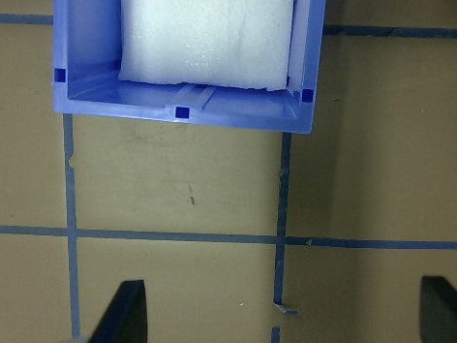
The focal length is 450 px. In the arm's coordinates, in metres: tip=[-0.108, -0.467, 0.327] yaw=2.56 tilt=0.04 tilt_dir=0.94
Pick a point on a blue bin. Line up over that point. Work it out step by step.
Blue bin: at (88, 87)
Spot straight below the gripper: (258, 133)
Offset right in the image ≈ -0.147 m
Offset up in the image ≈ 0.059 m
Image right, in the arm's axes = (cos(yaw), sin(yaw)) = (cos(2.56), sin(2.56)) = (-0.836, 0.549)
Image up, in the arm's axes = (-sin(yaw), cos(yaw)) = (-0.549, -0.836)
Move = offset right × image right + offset up × image up = -0.147 × (-0.836, 0.549) + 0.059 × (-0.549, -0.836) = (0.091, -0.130) m
New position = tip + move = (-0.108, -0.467) + (0.091, -0.130) = (-0.017, -0.597) m
Length of the move = √(0.091² + (-0.130)²) = 0.159 m
Already lined up (within 0.02 m)? 0.159 ≥ 0.02, so no
